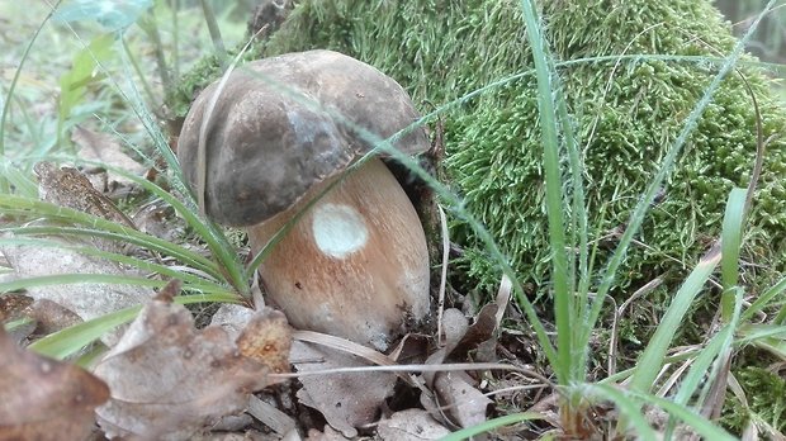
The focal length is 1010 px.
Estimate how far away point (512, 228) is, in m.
0.453
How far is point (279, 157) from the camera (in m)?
0.366
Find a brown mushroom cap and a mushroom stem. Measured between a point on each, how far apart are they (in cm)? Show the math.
Brown mushroom cap: pixel (289, 129), depth ~ 36.8 cm
Mushroom stem: pixel (349, 260), depth ~ 41.1 cm
Difference in the image plane ~ 5.3 cm
Depth difference = 41.1 - 36.8 = 4.3 cm
Total distance = sqrt(difference in the image plane**2 + depth difference**2) = sqrt(5.3**2 + 4.3**2) = 6.8 cm
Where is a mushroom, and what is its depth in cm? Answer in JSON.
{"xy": [294, 167], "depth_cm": 36.6}
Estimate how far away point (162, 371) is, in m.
0.329
